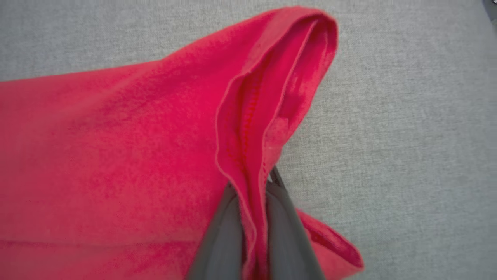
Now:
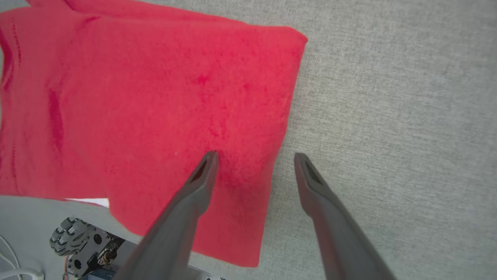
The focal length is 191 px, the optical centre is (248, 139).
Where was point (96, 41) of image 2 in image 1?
out of view
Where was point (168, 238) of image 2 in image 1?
on the gripper
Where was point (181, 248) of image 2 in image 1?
on the gripper
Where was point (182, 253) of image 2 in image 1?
on the gripper
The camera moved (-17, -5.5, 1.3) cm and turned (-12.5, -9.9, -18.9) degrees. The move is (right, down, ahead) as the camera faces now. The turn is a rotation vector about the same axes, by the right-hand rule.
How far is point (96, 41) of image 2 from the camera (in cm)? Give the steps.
Same point in image 1: out of view, so can't triangulate
Estimated depth ~ 13.7 cm
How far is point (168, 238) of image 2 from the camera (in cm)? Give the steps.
Same point in image 1: it moves with the camera, so can't triangulate
Estimated depth ~ 6.1 cm
